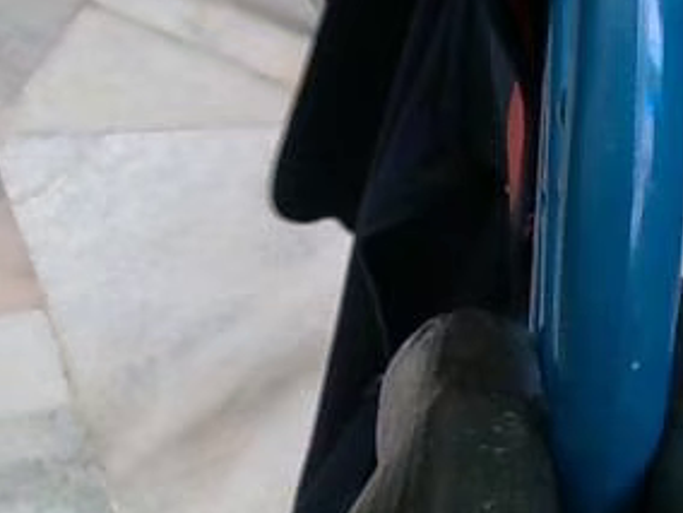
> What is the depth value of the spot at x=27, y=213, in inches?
42.8 inches
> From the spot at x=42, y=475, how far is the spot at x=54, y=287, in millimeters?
204 millimeters
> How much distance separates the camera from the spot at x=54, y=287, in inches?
40.6 inches
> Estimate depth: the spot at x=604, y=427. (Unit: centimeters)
6.7 centimeters
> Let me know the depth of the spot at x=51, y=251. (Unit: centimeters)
105.7 centimeters
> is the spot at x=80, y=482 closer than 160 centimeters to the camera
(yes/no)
yes
